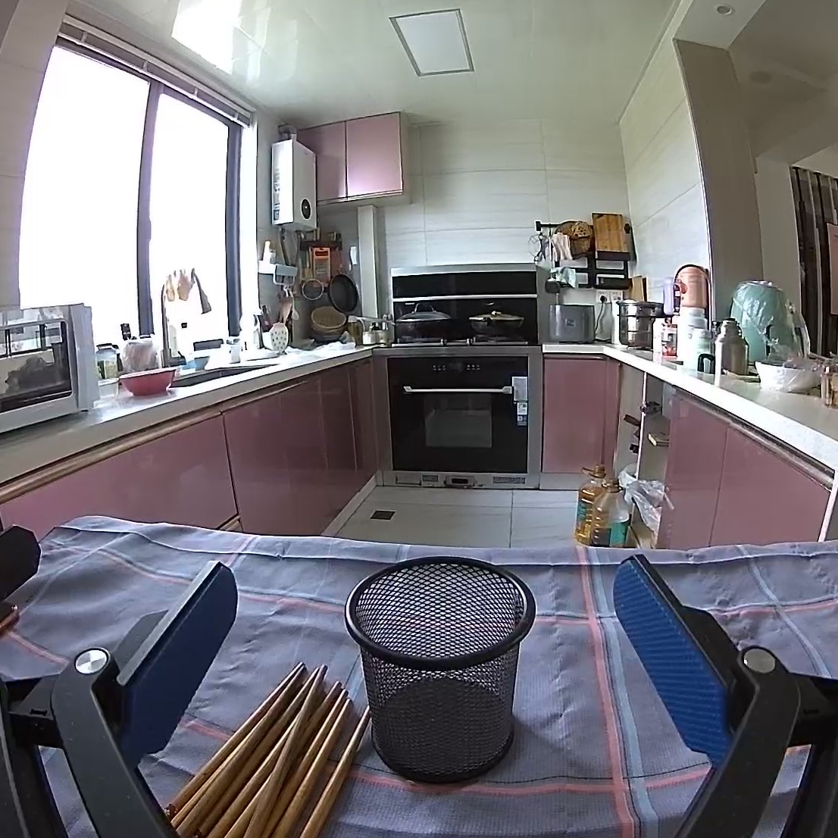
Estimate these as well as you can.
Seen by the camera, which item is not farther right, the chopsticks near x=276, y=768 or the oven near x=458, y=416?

the chopsticks

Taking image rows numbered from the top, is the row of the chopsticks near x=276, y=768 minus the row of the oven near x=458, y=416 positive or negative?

positive

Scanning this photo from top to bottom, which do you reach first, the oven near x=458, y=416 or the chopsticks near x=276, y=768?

the oven

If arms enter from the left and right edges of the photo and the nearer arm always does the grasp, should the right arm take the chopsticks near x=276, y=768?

no

